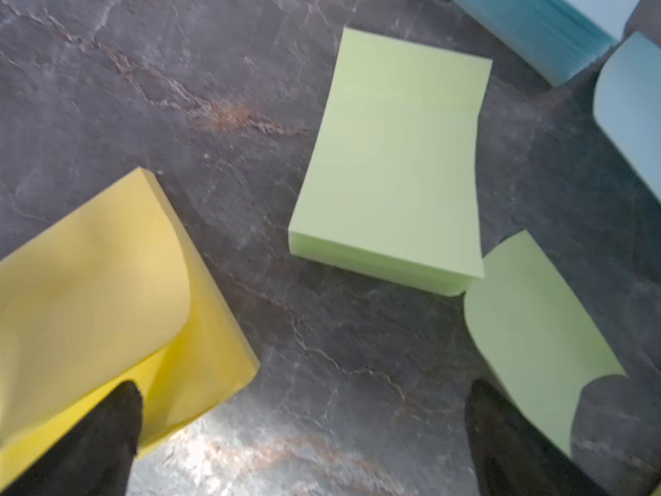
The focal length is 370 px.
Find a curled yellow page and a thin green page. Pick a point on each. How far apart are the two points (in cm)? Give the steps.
Curled yellow page: pixel (188, 356), depth ≈ 11.5 cm
Thin green page: pixel (539, 340), depth ≈ 12.6 cm
Offset across the image ≈ 11.7 cm
Depth offset = 12.6 - 11.5 = 1.1 cm
Total distance = √(offset across the image² + depth offset²) = √(11.7² + 1.1²) = 11.8 cm
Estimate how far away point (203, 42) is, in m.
0.142
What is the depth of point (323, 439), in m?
0.127
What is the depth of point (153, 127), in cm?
14.0
